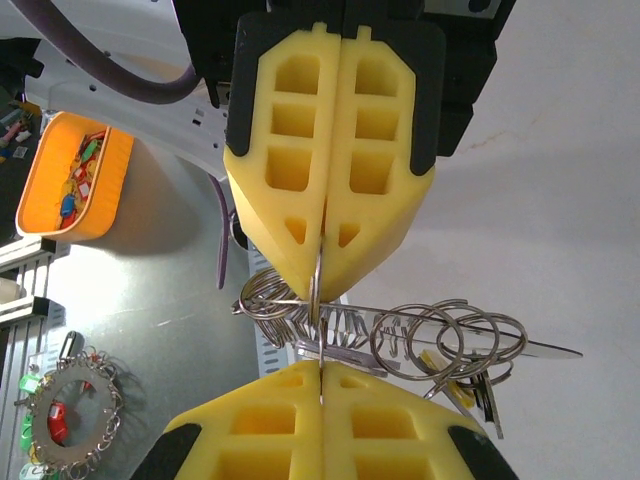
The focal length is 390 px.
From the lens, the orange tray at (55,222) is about 680 millimetres away.
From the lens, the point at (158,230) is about 615 millimetres away.
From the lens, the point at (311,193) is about 91 millimetres away.
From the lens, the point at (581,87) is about 464 millimetres away.
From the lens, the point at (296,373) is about 83 millimetres away.
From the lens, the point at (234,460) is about 60 millimetres away.
